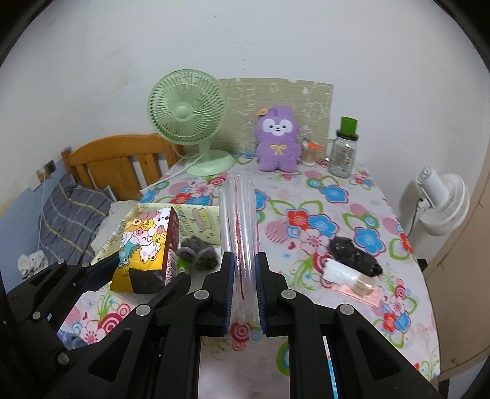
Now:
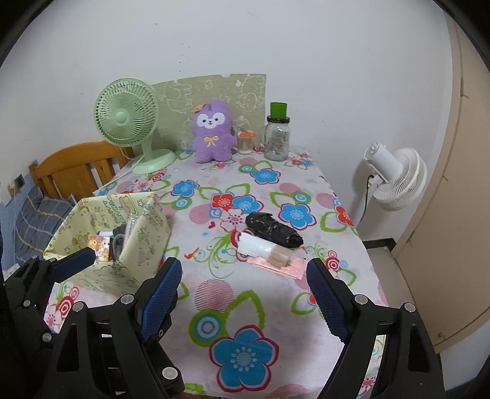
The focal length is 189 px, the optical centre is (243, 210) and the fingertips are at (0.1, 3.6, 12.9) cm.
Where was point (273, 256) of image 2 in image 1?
[358, 284]
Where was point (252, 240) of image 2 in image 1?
[338, 267]
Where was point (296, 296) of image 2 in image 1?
[373, 323]
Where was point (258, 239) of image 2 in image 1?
[343, 266]
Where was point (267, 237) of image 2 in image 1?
[349, 264]
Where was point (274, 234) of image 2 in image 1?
[358, 262]
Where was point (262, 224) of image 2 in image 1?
[347, 250]
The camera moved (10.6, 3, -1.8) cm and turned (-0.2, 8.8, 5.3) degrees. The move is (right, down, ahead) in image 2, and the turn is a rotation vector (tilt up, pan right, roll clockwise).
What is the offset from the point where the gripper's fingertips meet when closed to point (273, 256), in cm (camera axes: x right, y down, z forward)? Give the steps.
Match in image 1: (358, 284)
Lens distortion: too large to triangulate
Depth ≈ 28.5 cm
Right of the camera ≈ 4.6 cm
Down from the camera ≈ 7.1 cm
Offset = (right, down, depth) - fingertips = (4.6, 7.1, 28.5) - (0.1, 3.6, 12.9) = (4.5, 3.5, 15.6) cm
Between the fingers? no
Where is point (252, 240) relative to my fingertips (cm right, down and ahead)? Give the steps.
Match in image 1: (338, 267)
Lens distortion: too large to triangulate
Depth ≈ 30.6 cm
Right of the camera = (x - centre x) × depth / focal length = (252 - 243) × 30.6 / 189 = 1.5 cm
Down from the camera = (y - centre y) × depth / focal length = (240 - 210) × 30.6 / 189 = 4.9 cm
Offset = (right, down, depth) - fingertips = (1.5, 4.9, 30.6) - (0.1, 3.6, 12.9) = (1.4, 1.3, 17.7) cm
Between the fingers? no
